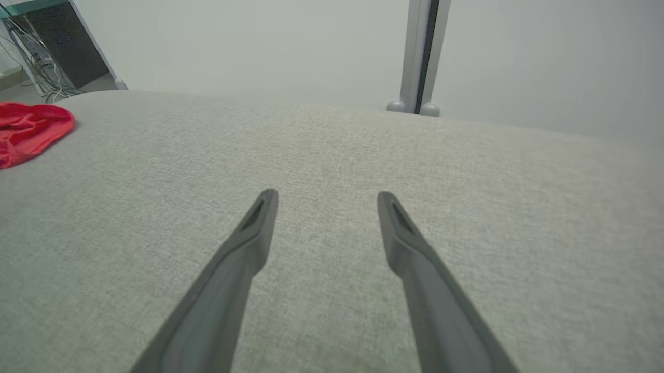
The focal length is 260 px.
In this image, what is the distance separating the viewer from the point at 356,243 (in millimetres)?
143

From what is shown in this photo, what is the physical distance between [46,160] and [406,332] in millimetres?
362

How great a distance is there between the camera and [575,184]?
17.0 centimetres

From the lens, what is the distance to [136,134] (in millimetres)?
269

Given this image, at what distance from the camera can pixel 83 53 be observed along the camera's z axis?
142.8cm

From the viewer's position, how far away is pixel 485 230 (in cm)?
14.4

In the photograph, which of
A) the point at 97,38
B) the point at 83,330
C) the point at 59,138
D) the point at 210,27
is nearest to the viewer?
the point at 83,330

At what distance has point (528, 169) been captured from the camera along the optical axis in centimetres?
18.6

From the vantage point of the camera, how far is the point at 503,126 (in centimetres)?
25.6

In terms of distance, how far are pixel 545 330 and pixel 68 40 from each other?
2173 millimetres

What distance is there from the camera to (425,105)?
0.525 metres

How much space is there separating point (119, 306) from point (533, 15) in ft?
1.905

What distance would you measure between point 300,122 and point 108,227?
0.182 metres

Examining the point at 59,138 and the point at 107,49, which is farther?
the point at 107,49

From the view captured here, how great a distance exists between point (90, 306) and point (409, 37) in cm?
54.2

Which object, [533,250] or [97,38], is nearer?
[533,250]

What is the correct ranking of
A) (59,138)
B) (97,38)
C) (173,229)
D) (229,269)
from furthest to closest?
1. (97,38)
2. (59,138)
3. (173,229)
4. (229,269)

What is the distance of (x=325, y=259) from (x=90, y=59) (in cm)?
213.1

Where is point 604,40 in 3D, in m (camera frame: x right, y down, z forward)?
(0.408, -0.213, 0.352)

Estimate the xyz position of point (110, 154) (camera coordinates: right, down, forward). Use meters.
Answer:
(-0.214, -0.028, 0.241)

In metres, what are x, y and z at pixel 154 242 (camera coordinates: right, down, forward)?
(-0.109, 0.037, 0.155)

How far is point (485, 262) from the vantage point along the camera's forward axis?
13.0 cm

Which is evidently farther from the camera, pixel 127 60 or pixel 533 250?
pixel 127 60
